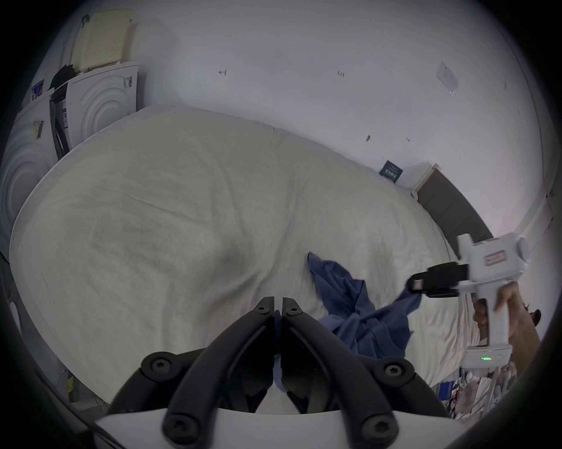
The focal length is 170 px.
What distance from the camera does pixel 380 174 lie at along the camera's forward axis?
1.05m

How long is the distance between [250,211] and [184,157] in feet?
0.88

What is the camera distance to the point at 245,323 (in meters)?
0.07

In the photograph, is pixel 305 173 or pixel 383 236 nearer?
pixel 383 236

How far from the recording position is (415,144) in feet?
2.75

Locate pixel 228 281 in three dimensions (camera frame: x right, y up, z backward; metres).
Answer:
(-0.083, -0.088, -0.244)

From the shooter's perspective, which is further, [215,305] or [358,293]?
[358,293]

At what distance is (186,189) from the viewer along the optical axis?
32.8 centimetres

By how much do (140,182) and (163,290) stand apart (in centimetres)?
27.1

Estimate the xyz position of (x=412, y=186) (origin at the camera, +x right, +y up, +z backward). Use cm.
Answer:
(107.3, 32.2, -107.0)

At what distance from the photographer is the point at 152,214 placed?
260 millimetres

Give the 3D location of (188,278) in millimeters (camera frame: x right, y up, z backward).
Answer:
(-143, -81, -222)

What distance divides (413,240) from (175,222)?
78.6 centimetres

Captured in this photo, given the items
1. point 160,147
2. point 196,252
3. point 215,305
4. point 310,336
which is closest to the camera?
point 310,336

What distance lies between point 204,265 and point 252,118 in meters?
0.95

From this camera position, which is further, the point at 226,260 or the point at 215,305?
the point at 226,260

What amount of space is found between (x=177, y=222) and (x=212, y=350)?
0.28 meters

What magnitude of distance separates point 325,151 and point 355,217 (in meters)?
0.52

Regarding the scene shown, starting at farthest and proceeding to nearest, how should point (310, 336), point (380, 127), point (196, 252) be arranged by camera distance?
1. point (380, 127)
2. point (196, 252)
3. point (310, 336)

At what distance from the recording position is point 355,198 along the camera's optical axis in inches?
22.51

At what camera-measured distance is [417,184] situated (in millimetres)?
1006

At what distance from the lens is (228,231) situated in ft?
0.99

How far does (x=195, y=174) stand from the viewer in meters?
0.37
